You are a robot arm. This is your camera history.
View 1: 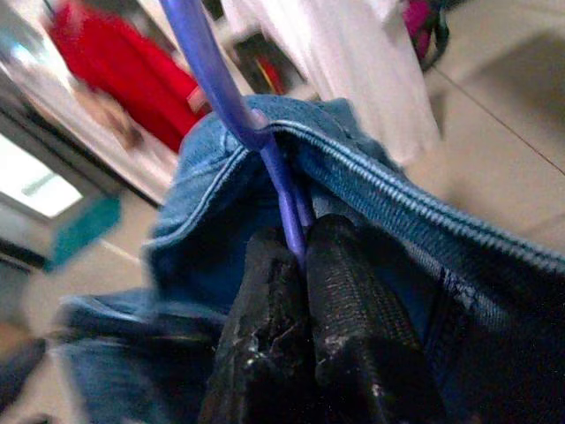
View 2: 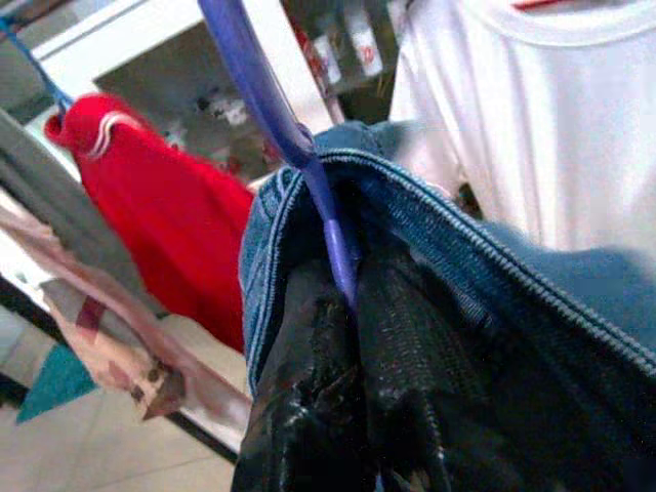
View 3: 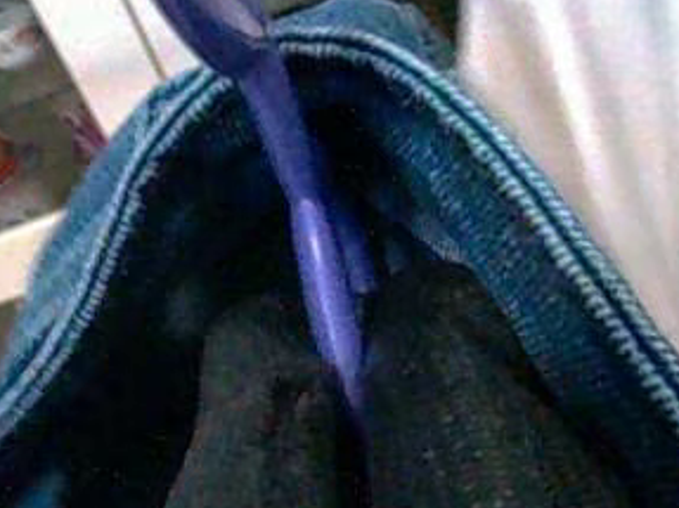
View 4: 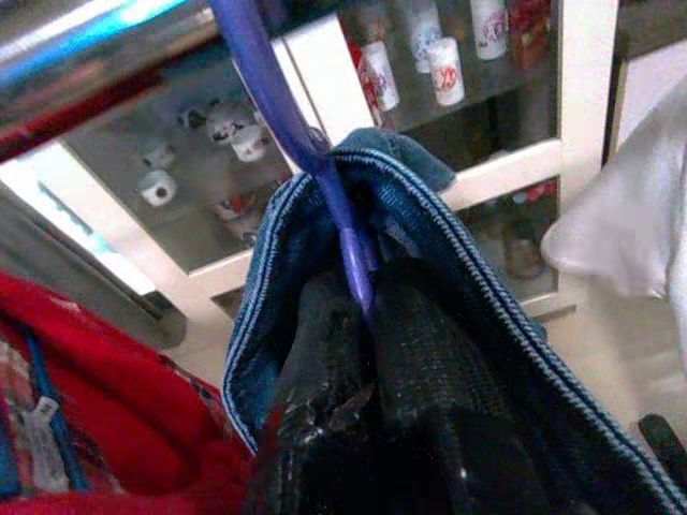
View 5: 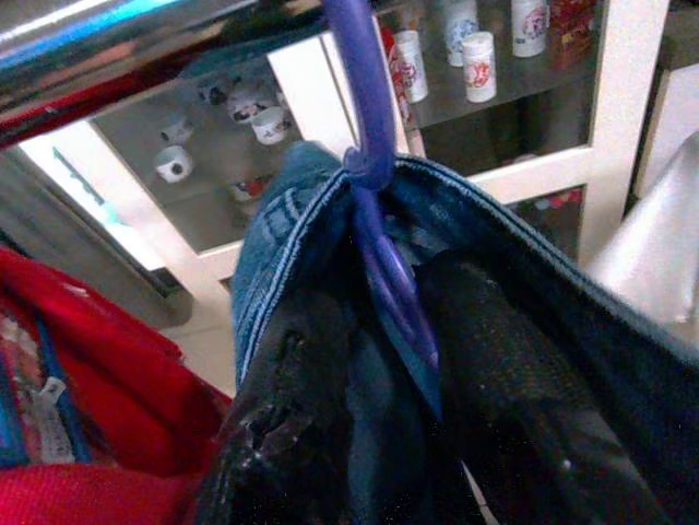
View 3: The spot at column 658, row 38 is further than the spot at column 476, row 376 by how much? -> Close to 245 mm.
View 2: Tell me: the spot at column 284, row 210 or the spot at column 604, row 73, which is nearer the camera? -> Should be the spot at column 284, row 210.
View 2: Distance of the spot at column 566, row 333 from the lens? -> I'd say 74 mm.
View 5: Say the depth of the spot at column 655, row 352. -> I'd estimate 65 mm.
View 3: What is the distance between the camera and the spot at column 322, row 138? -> Looks like 97 mm.
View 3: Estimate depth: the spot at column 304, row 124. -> Roughly 92 mm from the viewpoint.
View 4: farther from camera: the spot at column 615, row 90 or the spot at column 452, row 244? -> I'd go with the spot at column 615, row 90.
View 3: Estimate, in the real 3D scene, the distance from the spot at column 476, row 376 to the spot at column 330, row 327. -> Straight line: 17 mm.
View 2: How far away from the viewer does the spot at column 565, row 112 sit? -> The spot at column 565, row 112 sits about 377 mm away.
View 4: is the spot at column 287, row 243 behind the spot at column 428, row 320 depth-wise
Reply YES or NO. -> YES.
